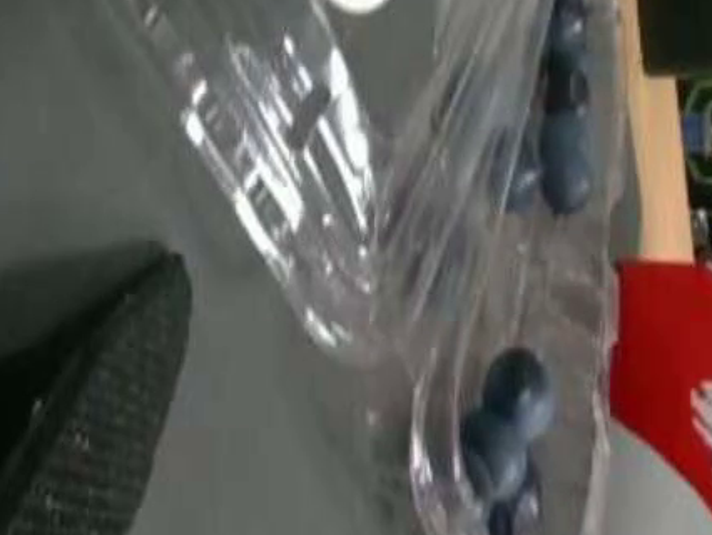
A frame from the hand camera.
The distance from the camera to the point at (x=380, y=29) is 0.181 metres.
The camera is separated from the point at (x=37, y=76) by 0.104 metres.
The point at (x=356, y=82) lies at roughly 0.172 metres from the camera.
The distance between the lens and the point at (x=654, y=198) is 0.583 metres.
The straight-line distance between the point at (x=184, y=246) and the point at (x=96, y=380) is 0.035 metres.
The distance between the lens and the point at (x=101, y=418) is 0.097 metres.
